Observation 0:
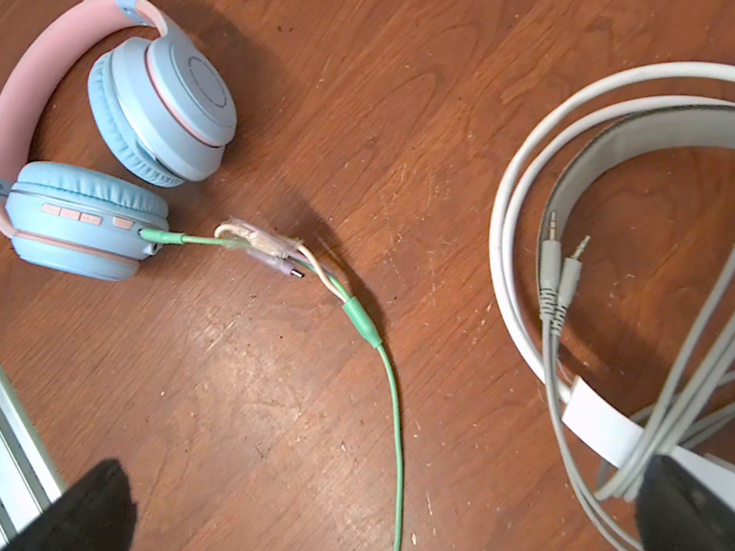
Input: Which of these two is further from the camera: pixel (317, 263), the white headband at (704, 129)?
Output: Pixel (317, 263).
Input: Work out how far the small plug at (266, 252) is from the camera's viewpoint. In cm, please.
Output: 29.4 cm.
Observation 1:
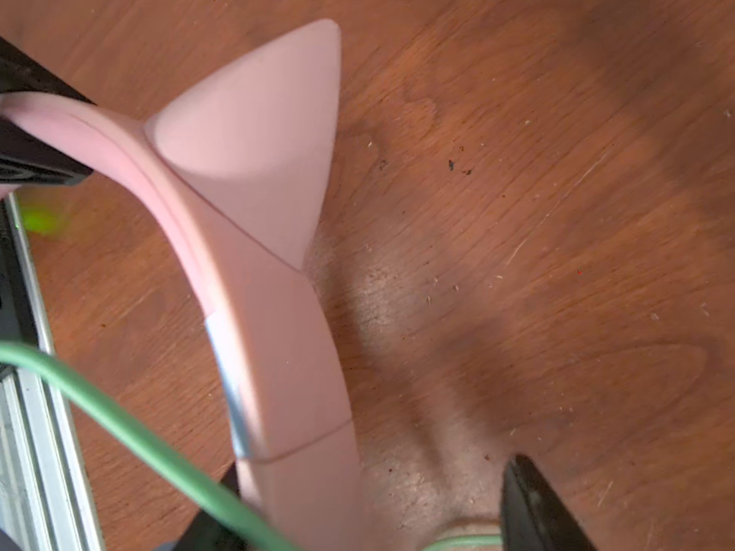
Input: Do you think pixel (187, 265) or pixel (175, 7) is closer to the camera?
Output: Pixel (187, 265).
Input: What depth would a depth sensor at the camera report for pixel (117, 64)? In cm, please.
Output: 33.1 cm.
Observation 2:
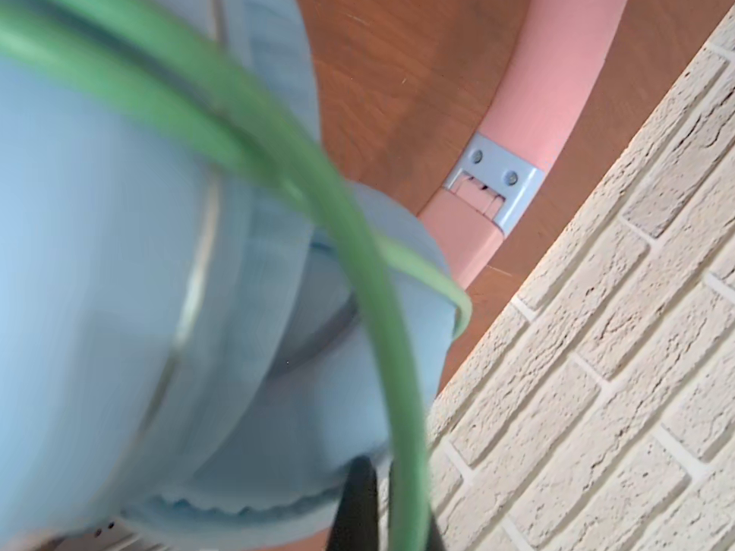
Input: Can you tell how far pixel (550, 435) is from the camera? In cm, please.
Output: 55.1 cm.
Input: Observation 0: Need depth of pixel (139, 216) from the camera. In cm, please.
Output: 30.2 cm.
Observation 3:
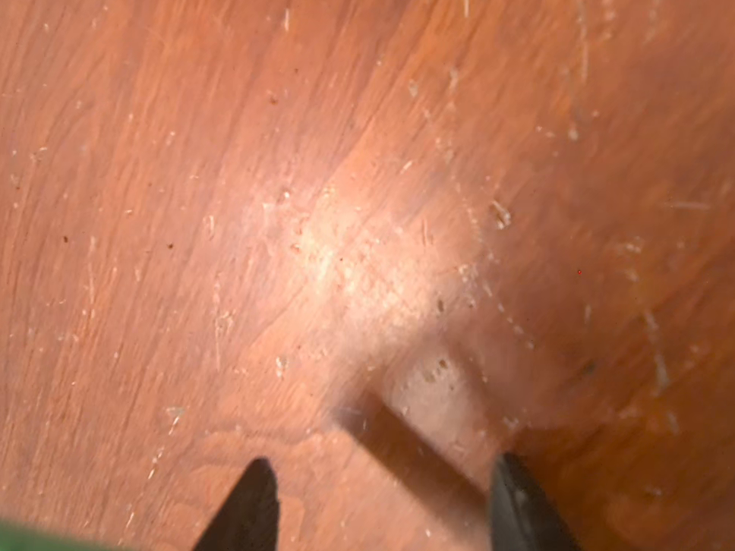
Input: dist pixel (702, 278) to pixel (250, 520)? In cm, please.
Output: 7.6 cm.
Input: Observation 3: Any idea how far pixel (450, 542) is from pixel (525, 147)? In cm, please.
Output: 7.5 cm.
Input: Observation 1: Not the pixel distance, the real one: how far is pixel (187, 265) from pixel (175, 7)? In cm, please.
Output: 27.8 cm.
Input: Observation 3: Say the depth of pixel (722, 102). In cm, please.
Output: 7.0 cm.
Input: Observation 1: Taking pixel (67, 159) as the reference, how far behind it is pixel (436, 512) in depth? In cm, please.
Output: 10.7 cm.
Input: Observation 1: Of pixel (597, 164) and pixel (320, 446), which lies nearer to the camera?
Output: Pixel (320, 446).
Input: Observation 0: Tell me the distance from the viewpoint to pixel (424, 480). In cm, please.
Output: 29.8 cm.
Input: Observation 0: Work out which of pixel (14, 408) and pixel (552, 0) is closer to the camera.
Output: Pixel (552, 0).
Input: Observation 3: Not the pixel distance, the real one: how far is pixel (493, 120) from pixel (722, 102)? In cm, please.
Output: 3.4 cm.
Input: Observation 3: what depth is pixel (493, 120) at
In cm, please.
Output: 8.5 cm.
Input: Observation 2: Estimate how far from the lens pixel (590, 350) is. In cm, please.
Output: 53.4 cm.
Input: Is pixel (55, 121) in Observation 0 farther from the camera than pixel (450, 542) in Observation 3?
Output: Yes.
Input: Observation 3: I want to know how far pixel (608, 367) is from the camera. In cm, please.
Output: 8.8 cm.
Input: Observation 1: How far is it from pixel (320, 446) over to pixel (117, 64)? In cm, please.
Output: 32.6 cm.
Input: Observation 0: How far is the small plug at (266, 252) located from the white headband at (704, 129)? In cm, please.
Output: 23.5 cm.
